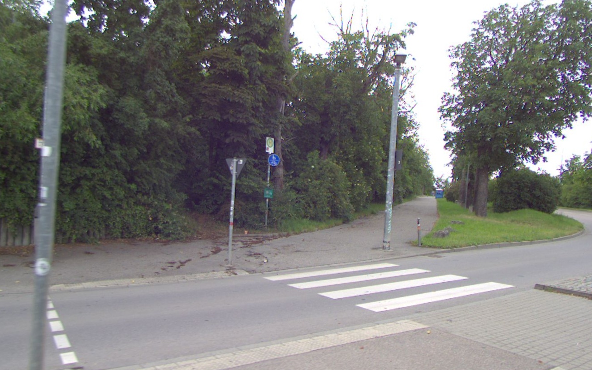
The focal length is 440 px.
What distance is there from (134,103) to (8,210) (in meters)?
4.01

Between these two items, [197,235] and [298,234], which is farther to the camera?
[298,234]

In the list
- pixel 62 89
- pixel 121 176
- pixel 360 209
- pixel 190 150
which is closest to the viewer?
pixel 62 89

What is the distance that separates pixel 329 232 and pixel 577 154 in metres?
62.9

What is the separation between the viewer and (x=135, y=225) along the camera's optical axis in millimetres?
12848

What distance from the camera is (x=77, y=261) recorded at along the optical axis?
9089mm

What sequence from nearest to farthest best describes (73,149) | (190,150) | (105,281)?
(105,281) → (73,149) → (190,150)

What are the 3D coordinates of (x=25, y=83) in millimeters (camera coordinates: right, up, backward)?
(-6306, 2268, -9958)

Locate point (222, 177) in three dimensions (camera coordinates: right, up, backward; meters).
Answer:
(-2.74, 0.28, -16.17)

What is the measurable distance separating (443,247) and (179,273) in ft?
29.3

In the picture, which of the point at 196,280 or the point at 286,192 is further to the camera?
the point at 286,192

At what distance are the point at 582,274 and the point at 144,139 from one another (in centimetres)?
1124

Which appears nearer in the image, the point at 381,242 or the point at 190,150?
the point at 381,242

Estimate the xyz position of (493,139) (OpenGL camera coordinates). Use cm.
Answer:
(1203, 264, -2814)

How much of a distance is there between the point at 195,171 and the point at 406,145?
47688mm

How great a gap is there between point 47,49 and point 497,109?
2844 centimetres

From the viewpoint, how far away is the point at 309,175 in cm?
2092

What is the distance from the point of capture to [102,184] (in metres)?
12.2

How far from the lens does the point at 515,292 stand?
766 cm

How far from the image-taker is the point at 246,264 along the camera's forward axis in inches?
395

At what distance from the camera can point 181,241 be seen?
1238 cm

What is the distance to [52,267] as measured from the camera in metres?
8.47

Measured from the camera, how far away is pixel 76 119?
398 inches
